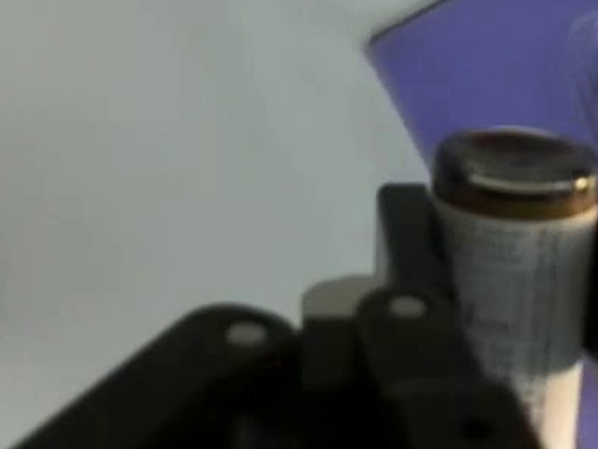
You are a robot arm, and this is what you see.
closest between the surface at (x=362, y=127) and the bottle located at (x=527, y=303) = bottle located at (x=527, y=303)
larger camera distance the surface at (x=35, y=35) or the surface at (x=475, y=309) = surface at (x=35, y=35)
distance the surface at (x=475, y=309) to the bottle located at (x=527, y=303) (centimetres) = 0.7
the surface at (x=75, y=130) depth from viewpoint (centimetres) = 30.1
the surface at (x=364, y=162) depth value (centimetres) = 30.3
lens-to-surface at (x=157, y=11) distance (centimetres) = 29.3
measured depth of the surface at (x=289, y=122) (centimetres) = 30.1
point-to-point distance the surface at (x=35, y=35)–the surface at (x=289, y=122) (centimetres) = 7.1
